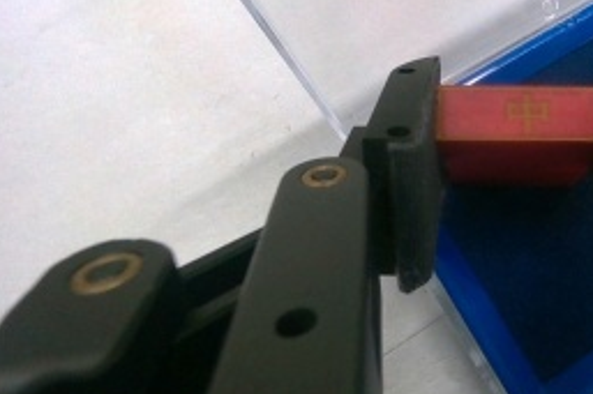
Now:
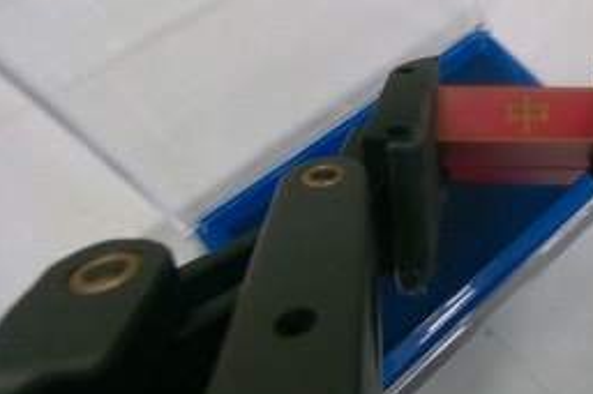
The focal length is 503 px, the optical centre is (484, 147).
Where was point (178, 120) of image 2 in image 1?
[334, 0]
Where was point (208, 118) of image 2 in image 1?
[370, 2]
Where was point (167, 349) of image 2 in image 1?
on the gripper
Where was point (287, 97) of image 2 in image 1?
out of view
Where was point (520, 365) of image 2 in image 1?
out of view
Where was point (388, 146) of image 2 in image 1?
on the gripper
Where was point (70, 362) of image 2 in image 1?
on the gripper
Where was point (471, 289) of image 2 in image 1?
out of view
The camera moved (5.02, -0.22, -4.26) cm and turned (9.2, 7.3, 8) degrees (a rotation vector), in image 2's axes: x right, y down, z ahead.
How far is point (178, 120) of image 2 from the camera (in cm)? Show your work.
Same point in image 1: (334, 0)
Lens distortion: small
With the camera's turn undone = (334, 0) rotated by (-9.2, -7.3, -8) degrees = (253, 106)
Shift in x = 253 - 178 = 75 px
Pixels from centre = 253 - 484 = -231 px
Depth = (focal length × move right - pixels from centre × move ahead) / shift = (503 × 5.02 - (-231) × (-4.26)) / 75 = (2525.06 - 984.06) / 75 = 1541 / 75 = 20.5 cm
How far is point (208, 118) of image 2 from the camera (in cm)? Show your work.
Same point in image 1: (370, 2)
Lens distortion: small
With the camera's turn undone = (370, 2) rotated by (-9.2, -7.3, -8) degrees = (291, 104)
Shift in x = 291 - 208 = 83 px
Pixels from centre = 291 - 484 = -193 px
Depth = (focal length × move right - pixels from centre × move ahead) / shift = (503 × 5.02 - (-193) × (-4.26)) / 83 = (2525.06 - 822.18) / 83 = 1702.88 / 83 = 20.5 cm
